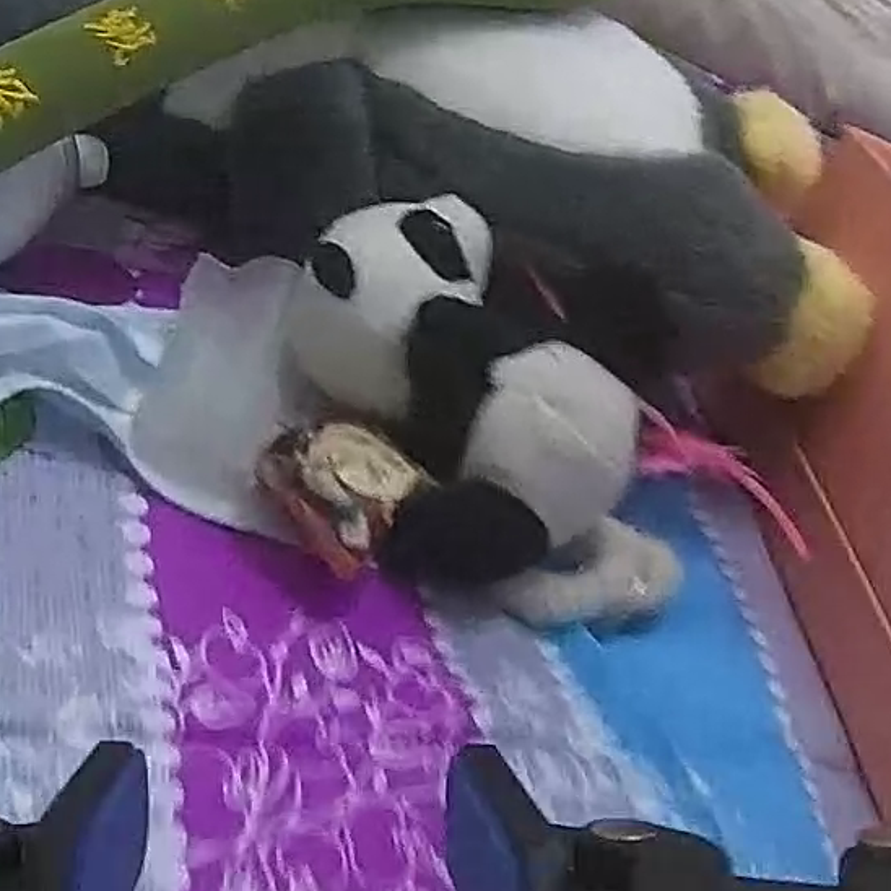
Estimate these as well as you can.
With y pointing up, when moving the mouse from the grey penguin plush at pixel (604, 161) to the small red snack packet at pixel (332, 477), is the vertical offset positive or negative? negative
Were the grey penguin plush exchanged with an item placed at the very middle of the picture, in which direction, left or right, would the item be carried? right
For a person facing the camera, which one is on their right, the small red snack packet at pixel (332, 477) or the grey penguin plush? the small red snack packet
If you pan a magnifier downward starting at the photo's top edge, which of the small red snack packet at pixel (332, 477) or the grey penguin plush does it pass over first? the grey penguin plush
